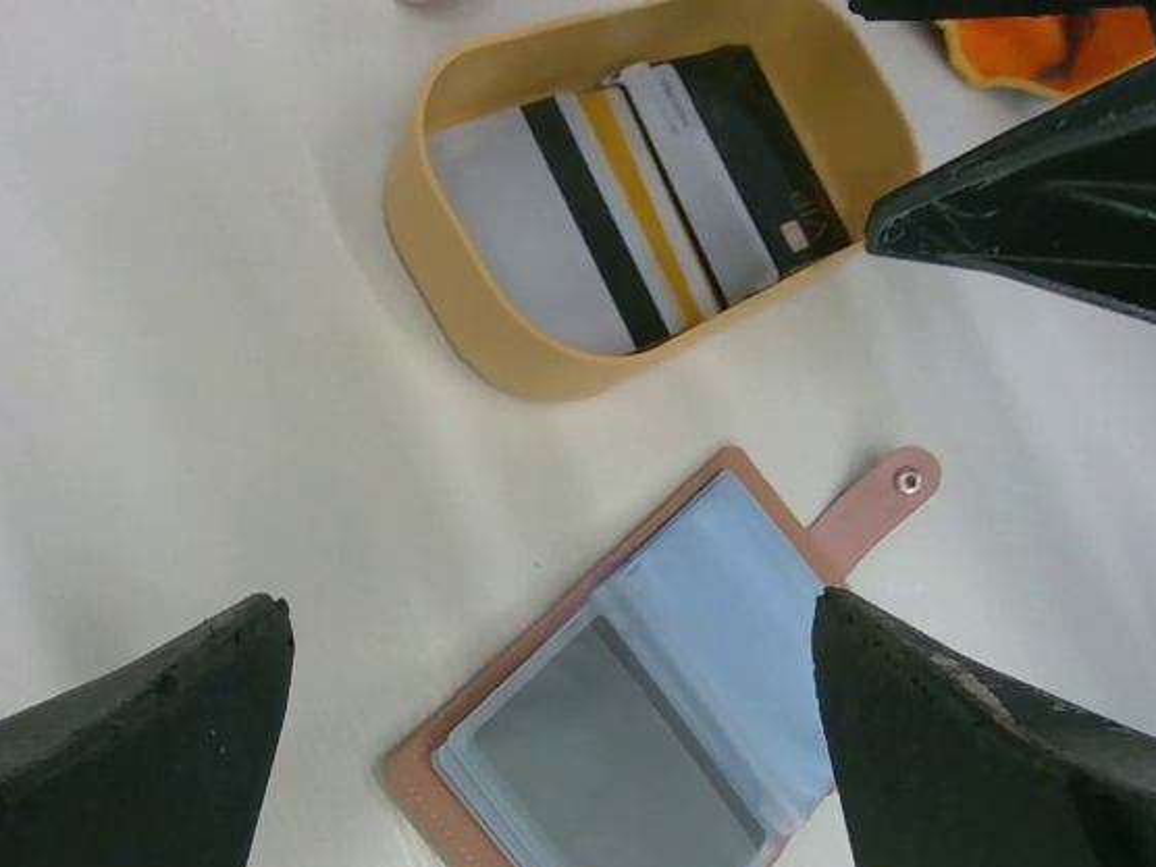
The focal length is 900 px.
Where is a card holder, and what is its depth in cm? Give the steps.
Pixel: (610, 780)
Edges: (550, 611), (775, 857)
Span in pixels = √((775 − 550)² + (857 − 611)²) = 333 px
Physical span ≈ 9.9 cm
Depth = focal length × physical span ÷ span in pixels = 900 × 9.9 ÷ 333 = 26.8 cm
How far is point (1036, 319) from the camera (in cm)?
39.9
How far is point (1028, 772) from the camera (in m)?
0.08
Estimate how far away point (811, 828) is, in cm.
28.5
